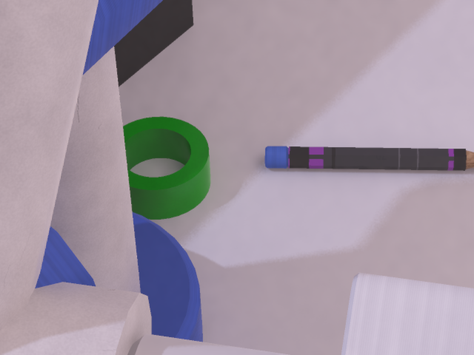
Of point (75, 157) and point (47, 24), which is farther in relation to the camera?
point (75, 157)

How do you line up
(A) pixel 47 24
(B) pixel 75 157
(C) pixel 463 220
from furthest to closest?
1. (C) pixel 463 220
2. (B) pixel 75 157
3. (A) pixel 47 24

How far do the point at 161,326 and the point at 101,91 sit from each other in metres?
0.12

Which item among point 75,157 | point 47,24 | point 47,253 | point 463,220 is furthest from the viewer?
point 463,220

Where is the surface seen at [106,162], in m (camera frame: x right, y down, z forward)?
(-0.046, -0.005, 0.565)

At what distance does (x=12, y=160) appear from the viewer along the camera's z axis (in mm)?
439

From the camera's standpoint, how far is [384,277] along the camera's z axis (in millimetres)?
491

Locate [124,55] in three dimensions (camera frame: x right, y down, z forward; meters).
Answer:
(-0.055, -0.059, 0.777)

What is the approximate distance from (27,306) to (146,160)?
27.2 cm

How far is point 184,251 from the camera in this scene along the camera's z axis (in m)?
0.66

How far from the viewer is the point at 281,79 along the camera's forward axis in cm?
78.6

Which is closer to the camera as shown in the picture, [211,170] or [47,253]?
[47,253]

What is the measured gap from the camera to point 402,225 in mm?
713

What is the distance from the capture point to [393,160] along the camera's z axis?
73.2cm

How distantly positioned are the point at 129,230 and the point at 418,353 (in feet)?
0.54

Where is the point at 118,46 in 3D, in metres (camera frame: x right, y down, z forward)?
(-0.057, -0.063, 0.770)

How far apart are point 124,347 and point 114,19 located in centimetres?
10.8

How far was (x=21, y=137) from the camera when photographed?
43.6cm

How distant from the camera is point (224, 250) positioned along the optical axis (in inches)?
27.77

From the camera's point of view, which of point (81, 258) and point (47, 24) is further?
point (81, 258)

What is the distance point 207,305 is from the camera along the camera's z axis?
0.68 m

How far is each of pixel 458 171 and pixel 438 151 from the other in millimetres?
14

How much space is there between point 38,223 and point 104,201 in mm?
113
